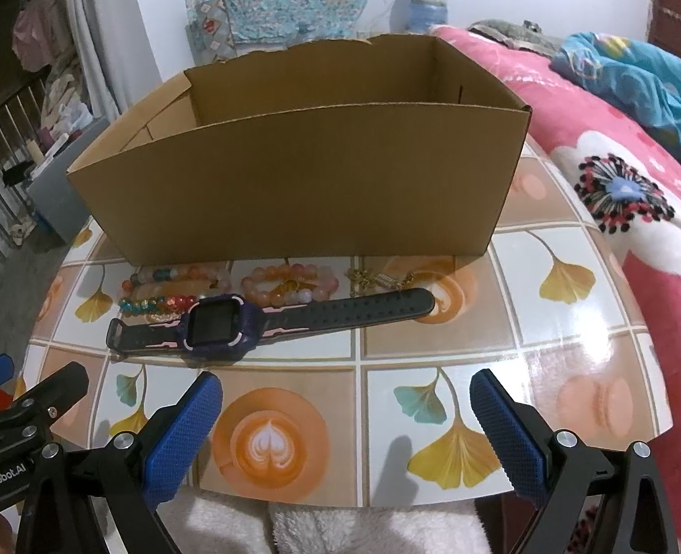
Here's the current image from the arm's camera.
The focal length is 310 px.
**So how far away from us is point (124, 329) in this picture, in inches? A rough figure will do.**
8 inches.

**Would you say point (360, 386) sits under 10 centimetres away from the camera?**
No.

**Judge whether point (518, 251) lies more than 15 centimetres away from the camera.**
Yes.

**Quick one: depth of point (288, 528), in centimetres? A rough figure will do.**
12 centimetres.

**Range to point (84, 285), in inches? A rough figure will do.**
9 inches.

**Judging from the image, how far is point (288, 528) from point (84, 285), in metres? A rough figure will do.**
0.28 metres.

